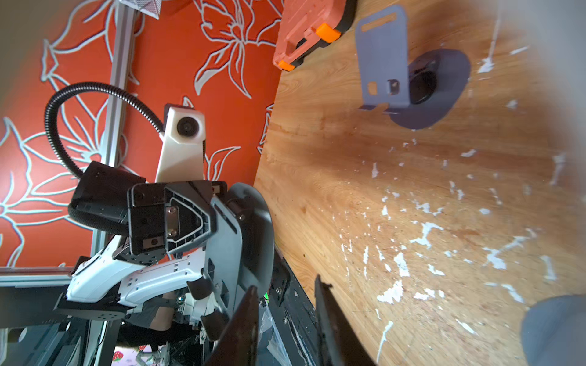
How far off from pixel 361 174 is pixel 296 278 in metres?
0.229

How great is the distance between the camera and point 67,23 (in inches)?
19.32

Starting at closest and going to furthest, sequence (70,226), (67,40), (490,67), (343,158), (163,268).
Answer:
1. (490,67)
2. (343,158)
3. (163,268)
4. (67,40)
5. (70,226)

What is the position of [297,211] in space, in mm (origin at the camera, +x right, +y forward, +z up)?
(22, 441, -66)

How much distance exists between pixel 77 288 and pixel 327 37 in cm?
63.8

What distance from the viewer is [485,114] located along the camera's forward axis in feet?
0.601

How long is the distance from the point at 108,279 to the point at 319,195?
0.414 metres

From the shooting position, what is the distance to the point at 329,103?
0.402 metres

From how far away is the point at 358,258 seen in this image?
0.278 meters

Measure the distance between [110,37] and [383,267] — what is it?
2.517 feet

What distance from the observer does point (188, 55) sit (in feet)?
1.976

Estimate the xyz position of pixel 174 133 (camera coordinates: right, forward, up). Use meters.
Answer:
(-0.116, 0.212, 0.043)

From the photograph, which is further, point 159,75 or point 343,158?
point 159,75

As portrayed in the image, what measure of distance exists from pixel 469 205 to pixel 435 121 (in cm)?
8.8

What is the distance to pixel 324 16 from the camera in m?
0.366

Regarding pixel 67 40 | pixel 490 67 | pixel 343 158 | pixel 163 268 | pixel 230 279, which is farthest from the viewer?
pixel 67 40

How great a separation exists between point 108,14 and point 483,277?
0.836 m

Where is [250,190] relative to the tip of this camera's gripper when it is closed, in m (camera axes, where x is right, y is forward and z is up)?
(-0.030, 0.073, 0.042)

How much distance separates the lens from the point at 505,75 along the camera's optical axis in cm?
17.6

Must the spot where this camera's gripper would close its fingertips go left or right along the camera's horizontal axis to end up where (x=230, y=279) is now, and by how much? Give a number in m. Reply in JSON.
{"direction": "left", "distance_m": 0.044}

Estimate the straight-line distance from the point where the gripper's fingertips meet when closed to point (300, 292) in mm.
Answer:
329

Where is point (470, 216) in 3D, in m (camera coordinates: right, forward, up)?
(0.162, 0.181, -0.031)

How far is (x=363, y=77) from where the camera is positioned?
0.231 metres

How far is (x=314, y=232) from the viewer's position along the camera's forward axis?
37.2cm

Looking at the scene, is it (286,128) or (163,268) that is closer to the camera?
(163,268)

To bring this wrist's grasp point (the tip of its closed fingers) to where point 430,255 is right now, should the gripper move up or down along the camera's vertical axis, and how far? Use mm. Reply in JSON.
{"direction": "down", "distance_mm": 21}

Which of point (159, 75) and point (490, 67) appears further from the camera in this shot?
point (159, 75)
